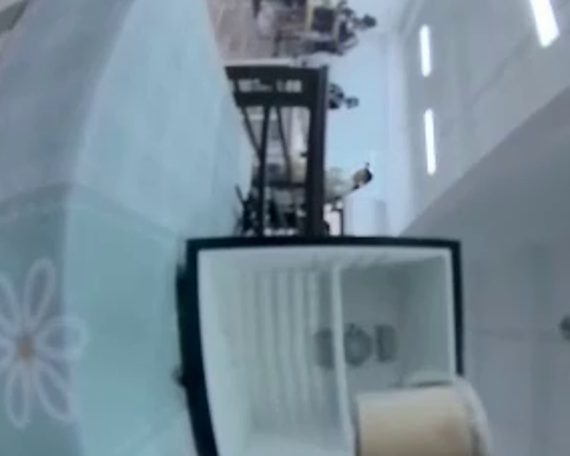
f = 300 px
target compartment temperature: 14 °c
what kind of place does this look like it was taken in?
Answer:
it looks like a large indoor room with bright ceiling lights and a cluttered background.
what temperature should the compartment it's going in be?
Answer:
14 °c
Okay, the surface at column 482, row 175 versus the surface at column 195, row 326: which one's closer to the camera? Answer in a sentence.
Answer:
The surface at column 195, row 326 sits closer.
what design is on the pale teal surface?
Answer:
it has a white outlined flower with an orange-ish center.
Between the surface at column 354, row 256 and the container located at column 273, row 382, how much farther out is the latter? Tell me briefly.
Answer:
Approximately 0.12 m.
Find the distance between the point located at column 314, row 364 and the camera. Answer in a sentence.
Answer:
I'd estimate 0.62 m.
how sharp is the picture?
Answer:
pretty blurry and soft
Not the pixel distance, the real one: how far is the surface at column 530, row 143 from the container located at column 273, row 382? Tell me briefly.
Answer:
Around 1.76 m, point to point.
